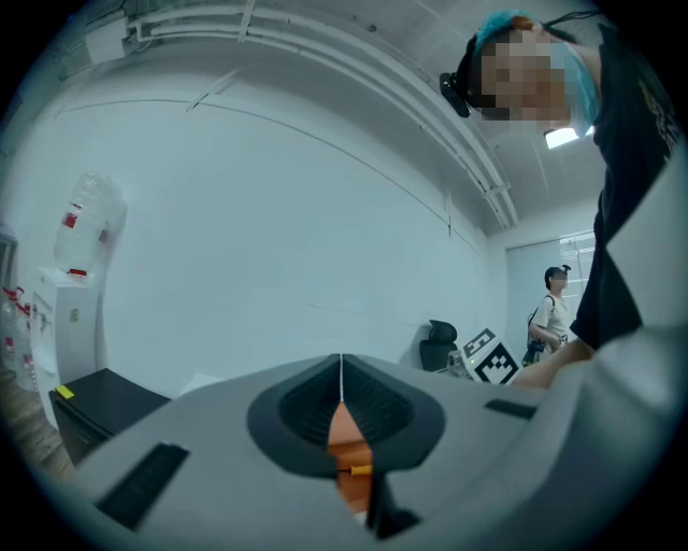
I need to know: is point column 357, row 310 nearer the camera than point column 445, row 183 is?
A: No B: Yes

B: Yes

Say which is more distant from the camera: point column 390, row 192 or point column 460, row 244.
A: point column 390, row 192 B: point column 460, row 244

B: point column 460, row 244

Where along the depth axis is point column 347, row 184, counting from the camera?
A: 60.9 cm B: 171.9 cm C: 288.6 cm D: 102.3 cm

D: 102.3 cm

